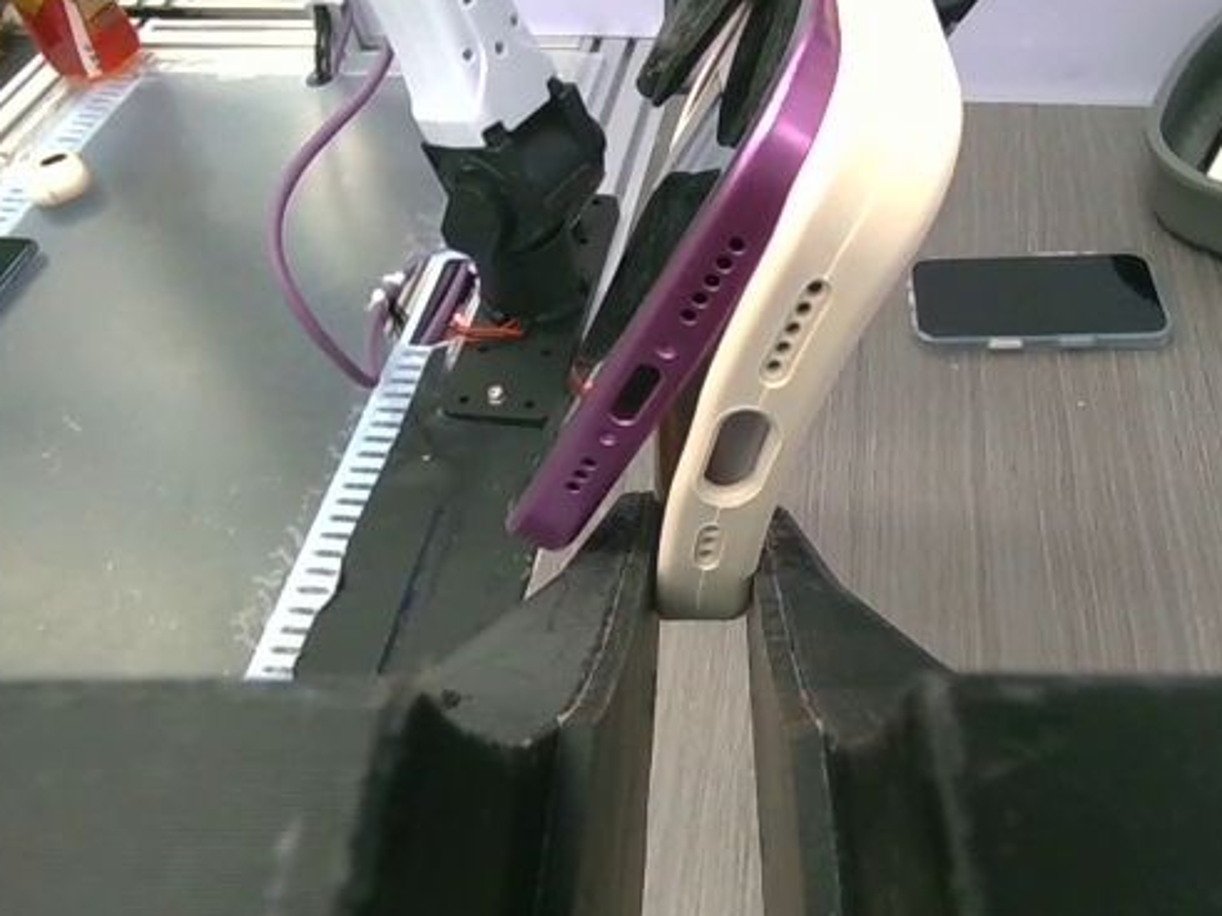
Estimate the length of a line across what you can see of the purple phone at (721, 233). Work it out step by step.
Actual size ~ 6.9 cm
Edge pixels: (547, 545), (838, 26)
Size in pixels = sqrt((838 - 547)**2 + (545 - 26)**2) = 595 px
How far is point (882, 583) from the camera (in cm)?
48.5
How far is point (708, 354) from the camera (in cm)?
10.3
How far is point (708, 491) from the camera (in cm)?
10.9
